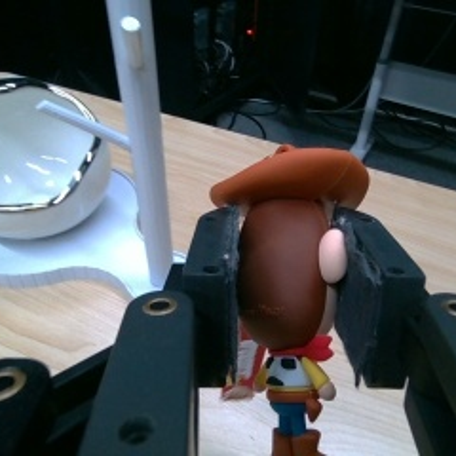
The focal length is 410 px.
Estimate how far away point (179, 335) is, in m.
0.063
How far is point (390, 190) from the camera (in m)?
0.459
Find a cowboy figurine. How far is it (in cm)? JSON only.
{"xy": [287, 190], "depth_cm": 9.9}
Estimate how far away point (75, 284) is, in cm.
33.9
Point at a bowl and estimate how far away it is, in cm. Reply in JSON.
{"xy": [19, 170], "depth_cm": 38.1}
